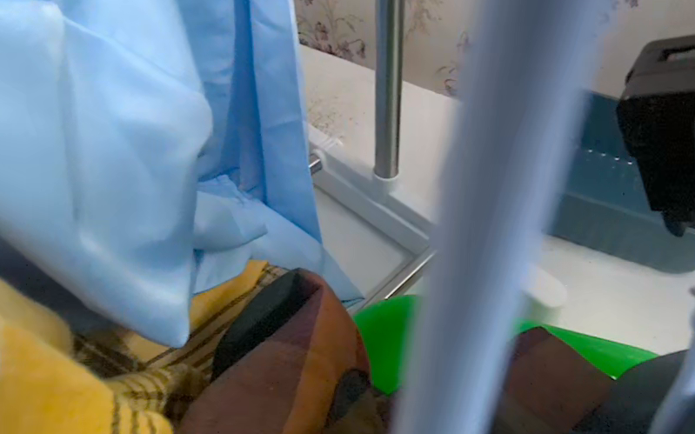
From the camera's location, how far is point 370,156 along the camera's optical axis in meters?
0.65

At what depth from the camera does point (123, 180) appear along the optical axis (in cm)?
20.1

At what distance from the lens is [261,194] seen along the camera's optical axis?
0.51 meters

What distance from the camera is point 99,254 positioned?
0.19 m

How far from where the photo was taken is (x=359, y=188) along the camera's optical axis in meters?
0.58

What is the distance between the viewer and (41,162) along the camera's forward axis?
0.17m

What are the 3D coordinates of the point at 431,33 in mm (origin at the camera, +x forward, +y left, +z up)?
(786, -115, 220)

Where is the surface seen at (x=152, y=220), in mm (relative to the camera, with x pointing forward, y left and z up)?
(212, 64, -3)

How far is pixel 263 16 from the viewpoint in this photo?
0.46 meters

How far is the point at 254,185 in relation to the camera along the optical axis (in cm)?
51.3

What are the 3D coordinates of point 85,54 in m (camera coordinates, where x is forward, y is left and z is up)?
(0.191, 0.074, 0.043)

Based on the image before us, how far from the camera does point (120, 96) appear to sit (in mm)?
200
